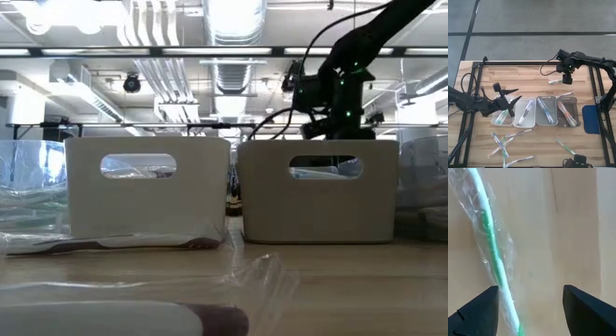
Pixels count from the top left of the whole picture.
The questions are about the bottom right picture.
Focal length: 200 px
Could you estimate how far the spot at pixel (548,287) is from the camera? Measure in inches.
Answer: 7.2 in.
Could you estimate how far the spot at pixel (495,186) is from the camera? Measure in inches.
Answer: 6.1 in.
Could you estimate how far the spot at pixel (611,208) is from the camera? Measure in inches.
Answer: 7.1 in.
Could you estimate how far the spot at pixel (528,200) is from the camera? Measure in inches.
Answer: 6.4 in.
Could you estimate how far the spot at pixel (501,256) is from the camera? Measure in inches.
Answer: 6.6 in.
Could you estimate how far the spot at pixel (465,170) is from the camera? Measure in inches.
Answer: 5.8 in.
